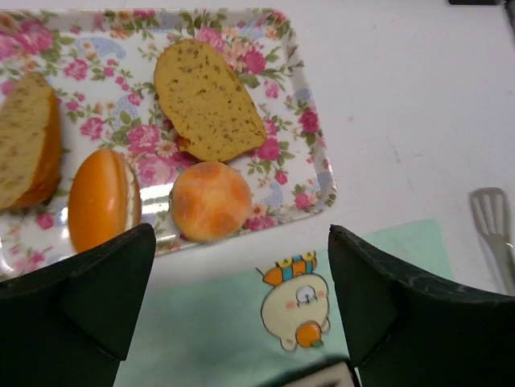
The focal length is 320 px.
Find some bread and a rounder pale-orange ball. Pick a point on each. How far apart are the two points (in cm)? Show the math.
Bread: pixel (100, 201), depth ≈ 20.7 cm
Rounder pale-orange ball: pixel (211, 201), depth ≈ 24.1 cm
Gap across the image ≈ 6.8 cm
Depth gap = 24.1 - 20.7 = 3.4 cm
Total distance = √(gap across the image² + depth gap²) = √(6.8² + 3.4²) = 7.6 cm
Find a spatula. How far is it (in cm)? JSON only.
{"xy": [492, 230], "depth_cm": 38.5}
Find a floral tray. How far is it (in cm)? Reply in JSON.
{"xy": [310, 121], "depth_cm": 31.8}
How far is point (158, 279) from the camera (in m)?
0.260
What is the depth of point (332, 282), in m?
0.308
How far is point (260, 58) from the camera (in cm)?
32.2
